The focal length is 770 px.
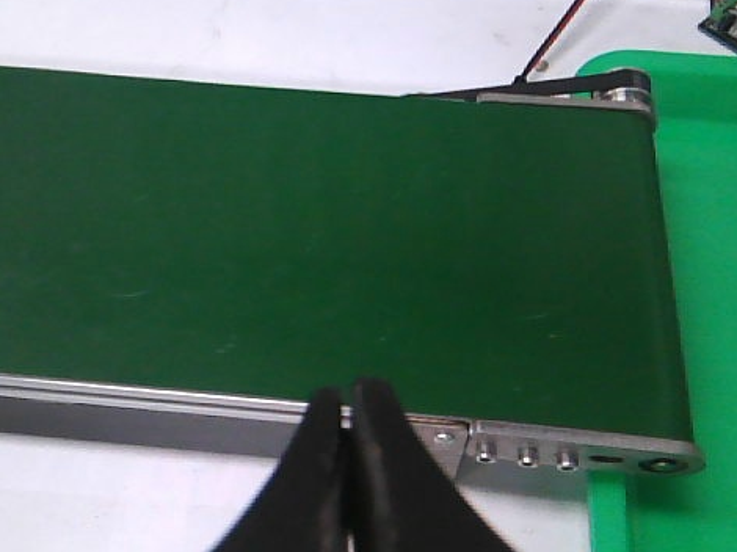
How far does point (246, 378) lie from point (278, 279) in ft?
0.136

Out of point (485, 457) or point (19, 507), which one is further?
point (19, 507)

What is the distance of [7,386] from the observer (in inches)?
11.07

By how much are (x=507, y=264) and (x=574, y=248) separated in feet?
0.093

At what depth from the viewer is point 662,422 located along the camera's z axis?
27.4 cm

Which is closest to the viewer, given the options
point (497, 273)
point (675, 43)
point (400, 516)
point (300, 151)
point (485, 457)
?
point (400, 516)

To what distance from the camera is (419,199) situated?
0.320 metres

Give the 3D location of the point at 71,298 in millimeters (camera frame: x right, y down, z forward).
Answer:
(-114, 9, 294)

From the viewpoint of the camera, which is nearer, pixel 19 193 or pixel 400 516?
pixel 400 516

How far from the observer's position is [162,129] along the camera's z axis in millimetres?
334

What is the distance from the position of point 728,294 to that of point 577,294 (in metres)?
0.116

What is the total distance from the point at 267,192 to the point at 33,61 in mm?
214

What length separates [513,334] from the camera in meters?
0.290

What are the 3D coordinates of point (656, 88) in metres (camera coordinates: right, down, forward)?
(0.153, -0.100, 0.414)

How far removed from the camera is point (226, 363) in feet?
0.929

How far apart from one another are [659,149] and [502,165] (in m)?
0.133

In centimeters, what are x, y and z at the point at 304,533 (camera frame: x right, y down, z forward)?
(-0.6, 2.5, 7.6)

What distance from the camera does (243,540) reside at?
0.246ft

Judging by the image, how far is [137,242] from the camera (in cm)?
30.7

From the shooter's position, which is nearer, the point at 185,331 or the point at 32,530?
the point at 185,331

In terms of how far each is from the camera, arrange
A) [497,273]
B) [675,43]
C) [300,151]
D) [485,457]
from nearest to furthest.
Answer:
[485,457]
[497,273]
[300,151]
[675,43]

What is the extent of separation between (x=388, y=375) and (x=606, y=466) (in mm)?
84

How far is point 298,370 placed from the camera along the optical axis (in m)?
0.282
